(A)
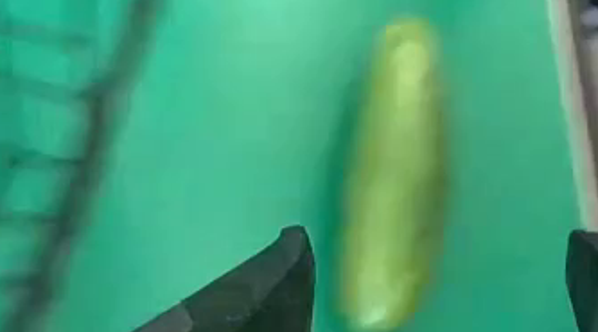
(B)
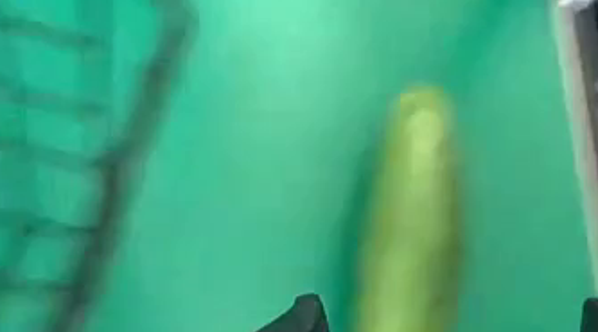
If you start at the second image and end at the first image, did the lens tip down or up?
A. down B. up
A
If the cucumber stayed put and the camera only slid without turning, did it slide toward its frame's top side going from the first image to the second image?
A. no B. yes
B
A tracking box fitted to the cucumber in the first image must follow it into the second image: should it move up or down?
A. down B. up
A
